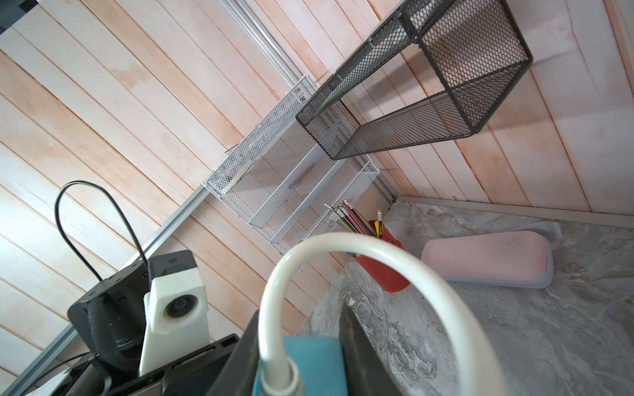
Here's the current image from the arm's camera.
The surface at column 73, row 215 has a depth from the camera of 0.497 m.
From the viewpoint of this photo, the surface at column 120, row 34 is 0.505 m away.
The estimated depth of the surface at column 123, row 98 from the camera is 0.514 m.
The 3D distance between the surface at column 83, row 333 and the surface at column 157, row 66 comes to 0.548 m.
